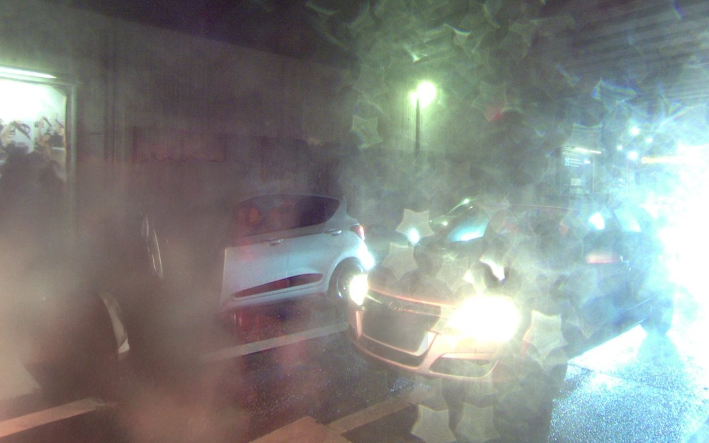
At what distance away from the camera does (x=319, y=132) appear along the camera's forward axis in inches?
540

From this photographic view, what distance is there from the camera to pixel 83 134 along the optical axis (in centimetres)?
982

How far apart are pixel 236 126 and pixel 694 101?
20.1 meters

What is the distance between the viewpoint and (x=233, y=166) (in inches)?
476

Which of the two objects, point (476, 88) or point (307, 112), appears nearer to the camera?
point (307, 112)

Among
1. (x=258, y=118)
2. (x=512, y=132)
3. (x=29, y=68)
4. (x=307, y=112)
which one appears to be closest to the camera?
(x=29, y=68)

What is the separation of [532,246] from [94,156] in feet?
28.9

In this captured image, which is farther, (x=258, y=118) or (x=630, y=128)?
(x=630, y=128)

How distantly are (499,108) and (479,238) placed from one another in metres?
15.6

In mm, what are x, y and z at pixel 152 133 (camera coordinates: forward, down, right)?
(10732, -1865, -4426)

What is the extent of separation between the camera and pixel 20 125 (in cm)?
906

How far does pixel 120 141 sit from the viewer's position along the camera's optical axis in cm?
1034

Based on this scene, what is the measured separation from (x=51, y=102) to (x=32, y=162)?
116 cm

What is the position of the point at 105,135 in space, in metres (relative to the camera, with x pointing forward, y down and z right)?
(10.12, -1.71, -5.13)

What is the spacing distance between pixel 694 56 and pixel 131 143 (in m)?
15.1

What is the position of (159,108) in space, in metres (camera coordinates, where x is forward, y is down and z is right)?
(10.79, -2.41, -4.30)

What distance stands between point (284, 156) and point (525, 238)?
28.8ft

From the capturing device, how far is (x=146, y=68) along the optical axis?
10535 mm

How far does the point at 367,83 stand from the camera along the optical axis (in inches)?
583

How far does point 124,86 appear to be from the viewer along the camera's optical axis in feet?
33.7

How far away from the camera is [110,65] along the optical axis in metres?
10.1

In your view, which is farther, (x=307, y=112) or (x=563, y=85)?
(x=563, y=85)

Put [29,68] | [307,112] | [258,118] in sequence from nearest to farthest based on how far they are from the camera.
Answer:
[29,68] → [258,118] → [307,112]
